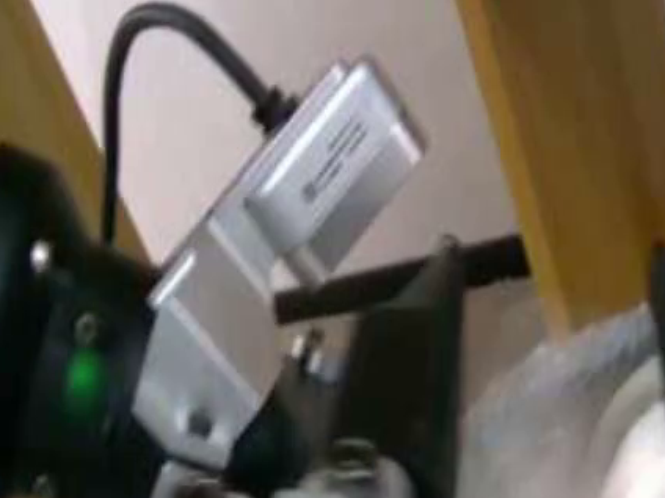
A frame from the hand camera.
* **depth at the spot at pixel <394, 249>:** 108.9 centimeters.
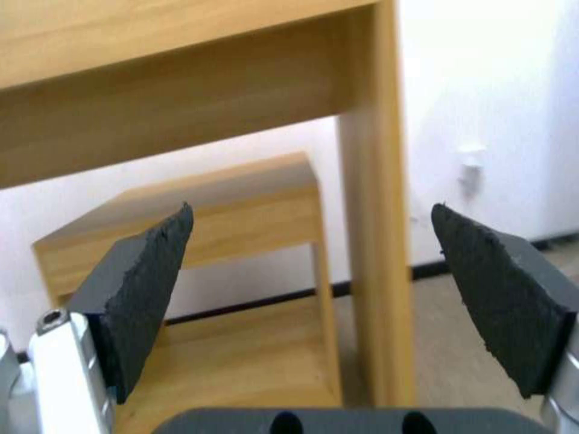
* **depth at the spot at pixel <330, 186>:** 106.1 centimeters.
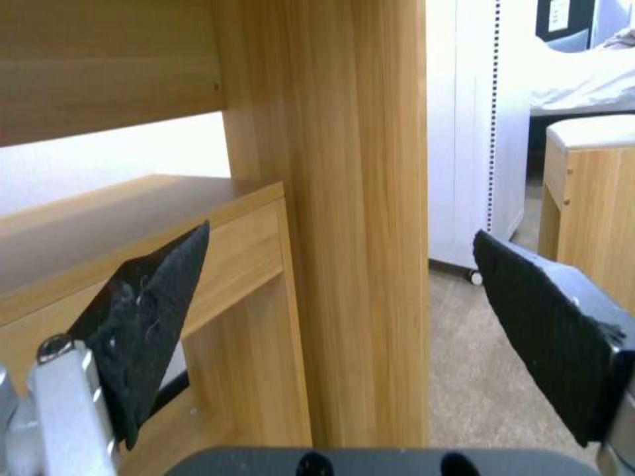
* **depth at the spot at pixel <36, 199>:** 58.7 centimeters.
